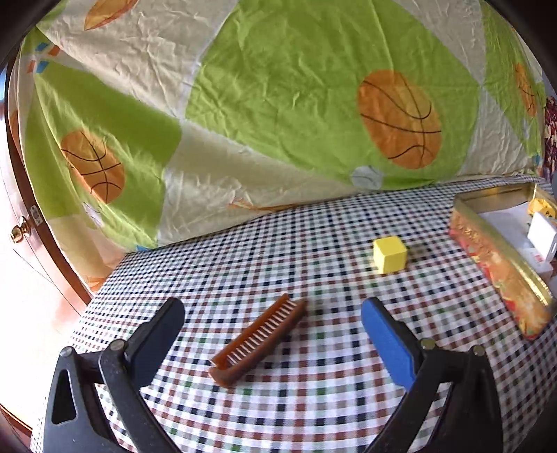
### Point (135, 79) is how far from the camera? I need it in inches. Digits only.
7.7

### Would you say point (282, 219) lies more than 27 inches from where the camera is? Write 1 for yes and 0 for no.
0

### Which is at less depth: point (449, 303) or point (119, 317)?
point (449, 303)

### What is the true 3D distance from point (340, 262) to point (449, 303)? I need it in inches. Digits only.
5.1

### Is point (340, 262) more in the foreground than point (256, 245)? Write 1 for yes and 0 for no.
1

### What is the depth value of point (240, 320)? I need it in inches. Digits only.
7.7

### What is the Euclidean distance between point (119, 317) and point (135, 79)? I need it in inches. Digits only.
13.6

